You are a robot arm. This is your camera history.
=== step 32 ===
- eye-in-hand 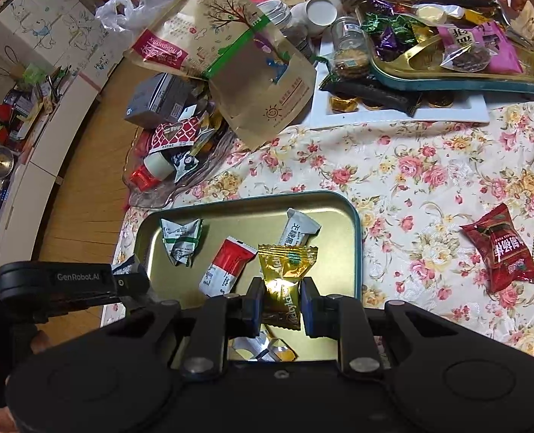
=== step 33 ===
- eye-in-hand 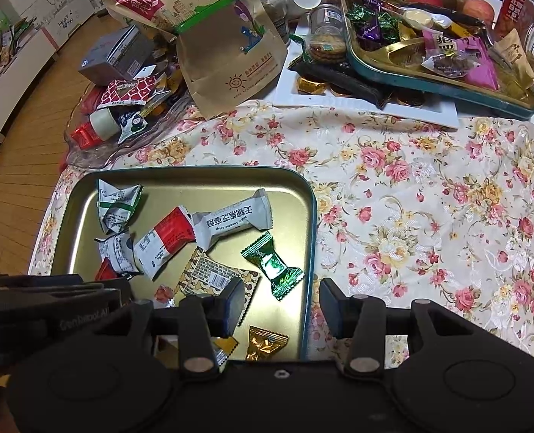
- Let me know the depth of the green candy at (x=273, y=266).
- 26.2 cm
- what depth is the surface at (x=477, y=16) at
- 31.1 cm
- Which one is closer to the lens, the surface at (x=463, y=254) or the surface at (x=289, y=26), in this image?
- the surface at (x=463, y=254)
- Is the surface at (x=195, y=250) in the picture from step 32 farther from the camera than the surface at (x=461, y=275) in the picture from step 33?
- yes
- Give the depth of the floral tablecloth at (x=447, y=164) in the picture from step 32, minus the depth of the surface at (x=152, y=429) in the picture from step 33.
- 22.8 cm
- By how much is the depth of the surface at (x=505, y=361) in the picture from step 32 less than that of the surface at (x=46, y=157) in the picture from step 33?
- 88.7 cm
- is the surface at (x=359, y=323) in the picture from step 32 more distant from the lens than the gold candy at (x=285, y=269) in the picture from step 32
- no
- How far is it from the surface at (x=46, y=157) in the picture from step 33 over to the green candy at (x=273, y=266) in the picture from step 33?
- 121.3 cm
